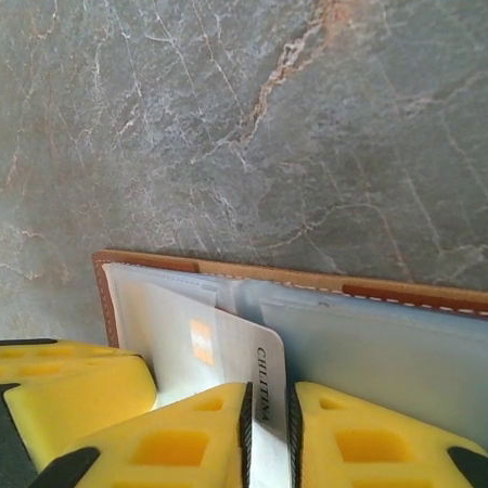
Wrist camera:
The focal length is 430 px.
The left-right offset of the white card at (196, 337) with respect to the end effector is 0.8 in to the left.
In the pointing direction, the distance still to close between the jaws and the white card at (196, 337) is 0.8 in.
